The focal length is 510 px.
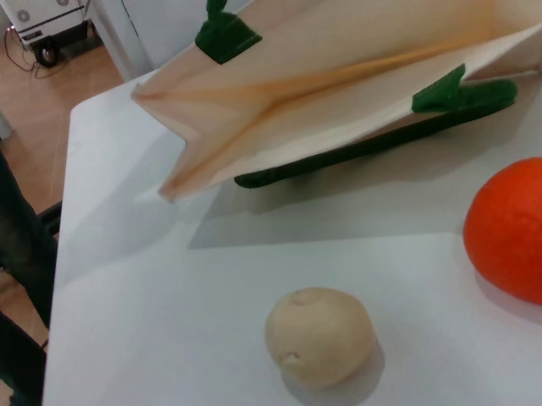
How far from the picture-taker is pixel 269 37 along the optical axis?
0.413 meters

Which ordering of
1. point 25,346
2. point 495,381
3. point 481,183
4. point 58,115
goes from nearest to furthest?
point 495,381 → point 481,183 → point 25,346 → point 58,115

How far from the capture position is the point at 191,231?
0.472 metres

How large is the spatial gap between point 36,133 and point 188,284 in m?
2.574

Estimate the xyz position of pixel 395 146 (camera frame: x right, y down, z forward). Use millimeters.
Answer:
(110, -53, 473)

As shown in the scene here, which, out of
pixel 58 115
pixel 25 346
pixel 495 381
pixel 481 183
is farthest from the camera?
pixel 58 115

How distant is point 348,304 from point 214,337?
0.112 m

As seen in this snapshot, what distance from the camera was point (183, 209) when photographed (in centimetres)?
50.5

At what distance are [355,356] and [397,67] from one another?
0.929 ft

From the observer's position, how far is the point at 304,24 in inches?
16.46

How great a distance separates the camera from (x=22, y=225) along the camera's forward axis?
1.082 m

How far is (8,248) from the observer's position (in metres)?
1.092

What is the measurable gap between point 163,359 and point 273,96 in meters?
0.254

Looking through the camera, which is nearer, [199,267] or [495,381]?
[495,381]

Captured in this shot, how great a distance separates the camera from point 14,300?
5.566ft

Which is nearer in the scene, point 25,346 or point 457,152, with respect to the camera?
point 457,152

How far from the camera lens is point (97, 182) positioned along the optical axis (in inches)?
23.95

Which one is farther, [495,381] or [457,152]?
[457,152]

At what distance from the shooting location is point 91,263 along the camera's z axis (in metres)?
0.482

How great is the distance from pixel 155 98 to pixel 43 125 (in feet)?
8.448

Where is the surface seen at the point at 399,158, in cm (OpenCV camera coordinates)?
(10.9, -4.1, 45.9)

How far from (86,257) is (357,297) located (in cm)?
27.5

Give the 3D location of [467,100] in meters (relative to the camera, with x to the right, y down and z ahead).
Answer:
(0.141, -0.077, 0.380)
